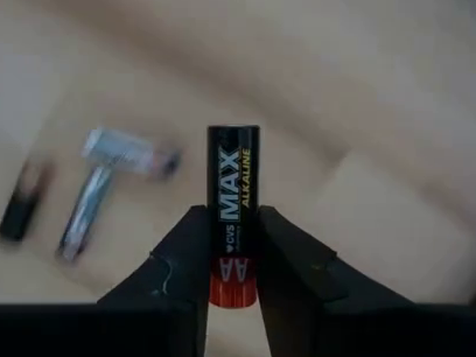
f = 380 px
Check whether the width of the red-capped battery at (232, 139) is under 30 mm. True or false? true
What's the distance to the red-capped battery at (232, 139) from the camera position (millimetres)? 96
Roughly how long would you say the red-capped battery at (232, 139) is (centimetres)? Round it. 5
